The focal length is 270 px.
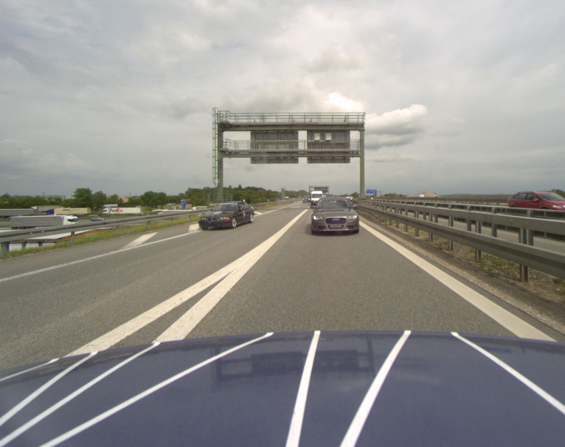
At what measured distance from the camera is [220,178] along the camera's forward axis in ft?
95.0

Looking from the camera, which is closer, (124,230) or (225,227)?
(225,227)

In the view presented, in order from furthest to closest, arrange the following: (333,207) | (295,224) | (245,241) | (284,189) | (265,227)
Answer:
(284,189) → (295,224) → (265,227) → (333,207) → (245,241)

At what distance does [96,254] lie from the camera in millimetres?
9679

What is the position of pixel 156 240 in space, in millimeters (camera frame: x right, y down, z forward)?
(-5207, 639, 12188)

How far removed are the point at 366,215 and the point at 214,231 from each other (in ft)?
37.6

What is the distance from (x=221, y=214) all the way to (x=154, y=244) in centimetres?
363

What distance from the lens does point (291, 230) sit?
1296cm

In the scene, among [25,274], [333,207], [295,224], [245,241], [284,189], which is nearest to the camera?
[25,274]

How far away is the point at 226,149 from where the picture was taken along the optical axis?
2780 centimetres

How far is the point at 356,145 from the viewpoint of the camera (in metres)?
26.6

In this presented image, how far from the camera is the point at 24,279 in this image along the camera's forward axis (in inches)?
278

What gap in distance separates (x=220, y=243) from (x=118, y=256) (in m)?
2.99

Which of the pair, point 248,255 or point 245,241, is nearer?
point 248,255

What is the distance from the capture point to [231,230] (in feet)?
45.0

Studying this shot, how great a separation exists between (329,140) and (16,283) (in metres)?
27.3

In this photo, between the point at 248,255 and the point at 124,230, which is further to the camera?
the point at 124,230

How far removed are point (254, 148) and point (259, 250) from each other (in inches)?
889

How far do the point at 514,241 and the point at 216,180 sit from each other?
2529cm

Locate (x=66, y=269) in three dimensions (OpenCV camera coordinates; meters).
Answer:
(-5.38, 1.12, 7.73)

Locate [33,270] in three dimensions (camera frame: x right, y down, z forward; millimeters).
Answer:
(-6227, 1139, 7853)

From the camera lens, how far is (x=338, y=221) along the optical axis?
11.4 m

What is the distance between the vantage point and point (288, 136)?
29.0 meters
